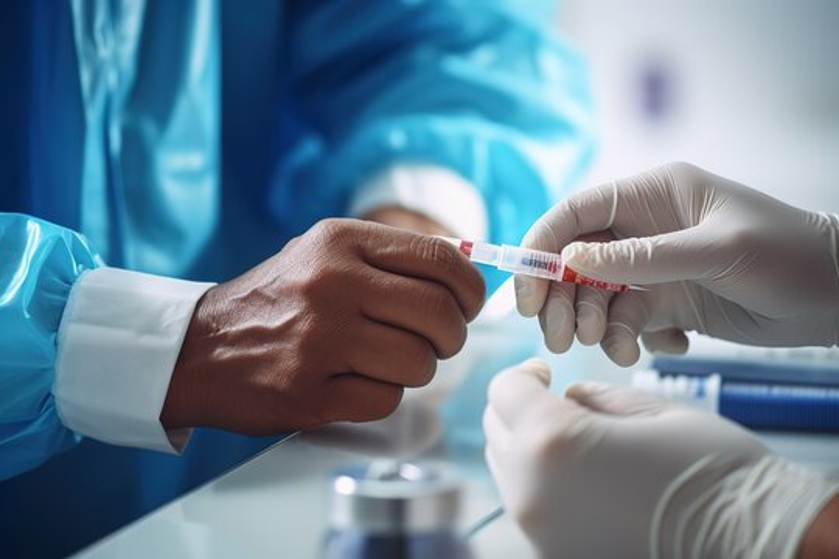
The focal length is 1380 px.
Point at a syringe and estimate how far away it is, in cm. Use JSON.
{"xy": [530, 263], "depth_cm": 56.2}
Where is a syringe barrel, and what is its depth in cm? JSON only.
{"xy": [530, 263], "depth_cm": 56.2}
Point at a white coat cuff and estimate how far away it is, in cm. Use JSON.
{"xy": [121, 356], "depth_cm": 55.4}
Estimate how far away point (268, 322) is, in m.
0.550
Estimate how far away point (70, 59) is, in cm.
66.2
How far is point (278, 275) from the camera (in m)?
0.557
